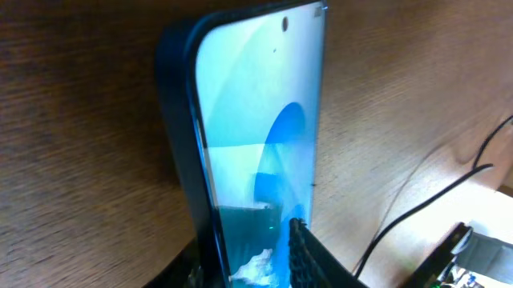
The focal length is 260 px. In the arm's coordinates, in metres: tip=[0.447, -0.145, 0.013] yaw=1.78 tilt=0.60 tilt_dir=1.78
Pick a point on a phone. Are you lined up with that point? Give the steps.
Phone: pixel (239, 58)
Where the gripper would land if lowered vertically: (249, 230)
Error right in the image ≈ 0.000 m
Error up in the image ≈ 0.062 m
Image right, in the arm's axes = (cos(yaw), sin(yaw)) = (cos(1.78), sin(1.78)) = (-0.208, 0.978)
Image up, in the arm's axes = (-sin(yaw), cos(yaw)) = (-0.978, -0.208)
Move = error right × image right + error up × image up = 0.000 × (-0.208, 0.978) + 0.062 × (-0.978, -0.208) = (-0.061, -0.013) m
Target = tip + move = (0.447, -0.145) + (-0.061, -0.013) = (0.386, -0.158) m
Distance to move = √((-0.061)² + (-0.013)²) = 0.062 m
Lined up (within 0.02 m)? 0.062 ≥ 0.02, so no
